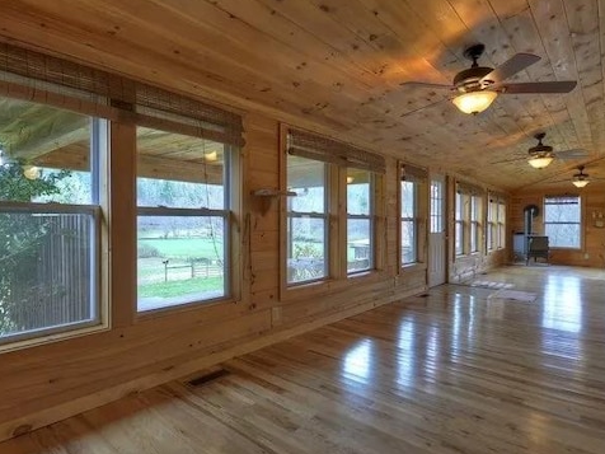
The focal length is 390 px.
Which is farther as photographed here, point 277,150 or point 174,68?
point 277,150

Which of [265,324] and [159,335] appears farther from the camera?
[265,324]

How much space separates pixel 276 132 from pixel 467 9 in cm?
183

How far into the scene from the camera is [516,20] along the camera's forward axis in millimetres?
2506

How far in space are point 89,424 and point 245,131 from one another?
2.34 metres

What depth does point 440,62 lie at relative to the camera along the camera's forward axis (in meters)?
2.94

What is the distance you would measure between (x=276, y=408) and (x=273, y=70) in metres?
2.28

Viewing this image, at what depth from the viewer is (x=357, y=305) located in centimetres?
482

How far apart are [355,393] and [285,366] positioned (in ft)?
2.24

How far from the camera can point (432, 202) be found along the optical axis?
266 inches

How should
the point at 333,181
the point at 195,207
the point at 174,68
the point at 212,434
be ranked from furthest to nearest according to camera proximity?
1. the point at 333,181
2. the point at 195,207
3. the point at 174,68
4. the point at 212,434

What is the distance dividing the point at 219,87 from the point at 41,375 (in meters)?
2.19

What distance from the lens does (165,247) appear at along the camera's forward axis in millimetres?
2918

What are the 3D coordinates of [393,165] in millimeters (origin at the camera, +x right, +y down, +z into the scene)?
(1268, -852, 5437)

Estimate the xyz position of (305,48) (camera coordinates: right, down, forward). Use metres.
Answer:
(0.02, -1.19, 2.60)

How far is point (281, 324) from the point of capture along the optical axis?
373 cm

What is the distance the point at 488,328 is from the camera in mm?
4089

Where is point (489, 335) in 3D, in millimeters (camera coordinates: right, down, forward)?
(1853, 1067, 3857)

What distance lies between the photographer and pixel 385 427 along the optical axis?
2.12m

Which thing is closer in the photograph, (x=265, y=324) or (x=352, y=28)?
(x=352, y=28)

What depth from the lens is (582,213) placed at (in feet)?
33.4

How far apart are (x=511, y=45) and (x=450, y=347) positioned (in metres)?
2.47

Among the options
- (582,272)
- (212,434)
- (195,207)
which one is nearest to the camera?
(212,434)
